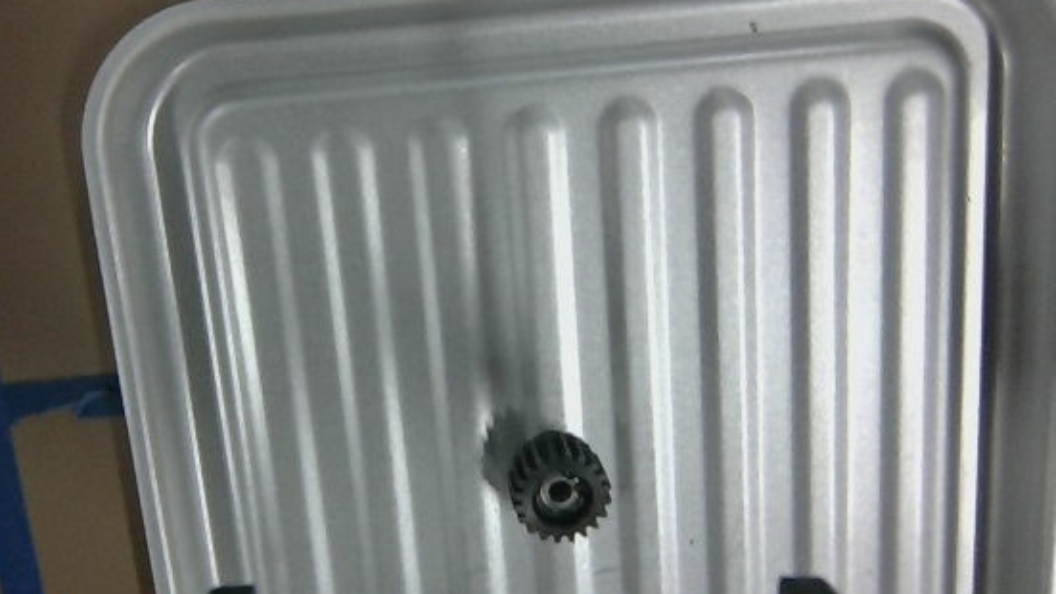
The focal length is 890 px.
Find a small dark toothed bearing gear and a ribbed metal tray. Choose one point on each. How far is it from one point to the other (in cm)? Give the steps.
Small dark toothed bearing gear: at (560, 485), depth ~ 19.8 cm
Ribbed metal tray: at (687, 211), depth ~ 19.3 cm
Gap in the image plane ~ 6.6 cm
Depth gap = 19.8 - 19.3 = 0.5 cm
Distance = sqrt(gap in the image plane**2 + depth gap**2) = sqrt(6.6**2 + 0.5**2) = 6.6 cm
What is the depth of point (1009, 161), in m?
0.194
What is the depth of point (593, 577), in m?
0.210
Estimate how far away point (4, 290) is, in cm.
19.4
